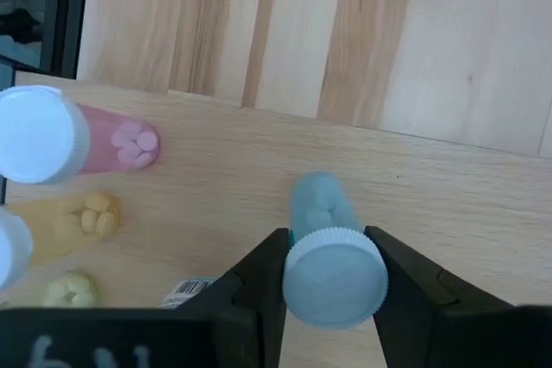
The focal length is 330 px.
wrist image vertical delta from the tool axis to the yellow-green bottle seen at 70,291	3.9 centimetres down
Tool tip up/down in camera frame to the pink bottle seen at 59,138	up
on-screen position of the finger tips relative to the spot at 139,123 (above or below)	below
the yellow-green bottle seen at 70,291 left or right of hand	left
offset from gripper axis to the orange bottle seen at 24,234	8.9 centimetres to the left; 0.9 centimetres up
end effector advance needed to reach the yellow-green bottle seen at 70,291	2.5 centimetres
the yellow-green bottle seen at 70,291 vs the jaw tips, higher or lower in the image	lower
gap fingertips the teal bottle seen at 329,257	2.9 centimetres
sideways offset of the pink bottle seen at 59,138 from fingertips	7.3 centimetres to the left
